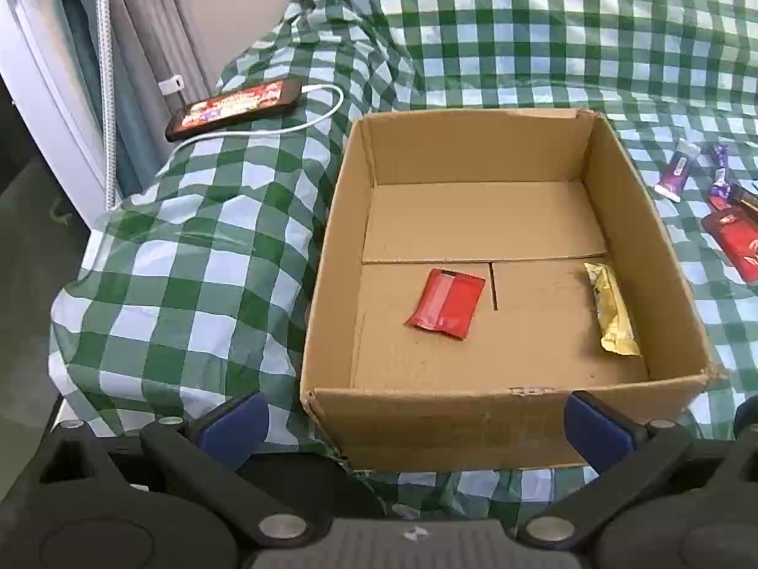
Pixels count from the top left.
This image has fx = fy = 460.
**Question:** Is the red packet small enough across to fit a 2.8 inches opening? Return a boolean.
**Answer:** True

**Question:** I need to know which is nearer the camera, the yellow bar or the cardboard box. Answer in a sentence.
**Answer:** Of the yellow bar and the cardboard box, the shallower in depth is the yellow bar.

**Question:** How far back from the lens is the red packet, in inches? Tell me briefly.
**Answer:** The scene depth at the red packet is 16.9 inches.

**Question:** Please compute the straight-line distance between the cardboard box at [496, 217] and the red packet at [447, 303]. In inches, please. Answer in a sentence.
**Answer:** distance from the cardboard box to the red packet is roughly 5.5 inches

